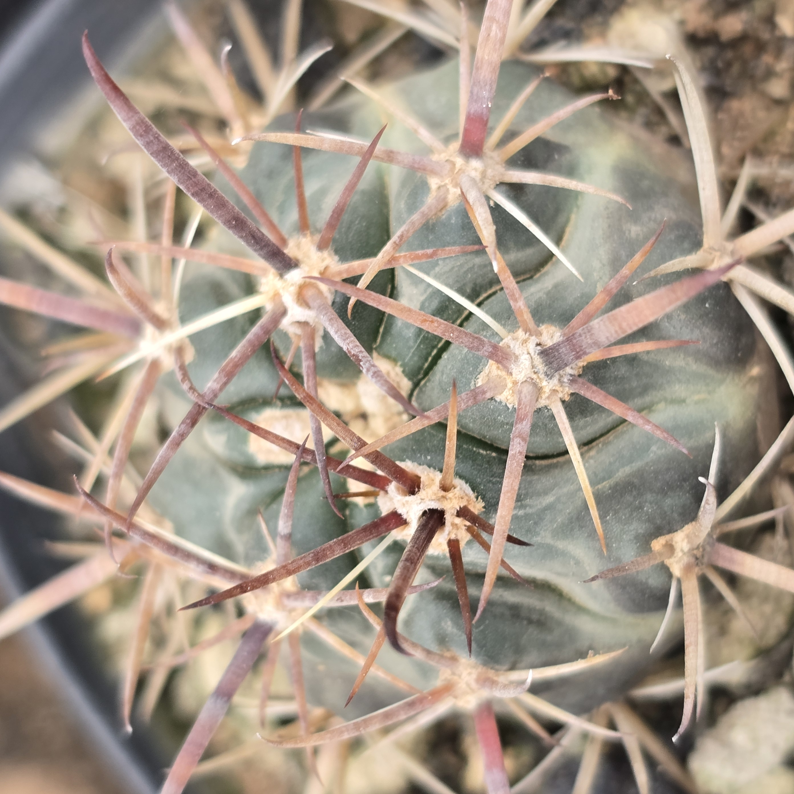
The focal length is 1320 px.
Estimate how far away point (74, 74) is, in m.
0.131
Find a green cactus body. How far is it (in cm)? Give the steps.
Pixel: (429, 368)
Edge pixels: (429, 682), (516, 66)
Apparent size = sqrt((516 - 429)**2 + (682 - 66)**2) = 622 px
Physical size ~ 4.6 cm
Depth = focal length * physical size / apparent size = 1320 * 4.6 / 622 = 9.8 cm
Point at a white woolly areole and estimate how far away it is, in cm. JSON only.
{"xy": [296, 283], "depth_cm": 8.9}
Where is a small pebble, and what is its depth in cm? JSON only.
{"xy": [750, 741], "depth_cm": 11.9}
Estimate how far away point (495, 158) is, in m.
0.093
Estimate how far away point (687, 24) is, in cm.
11.6
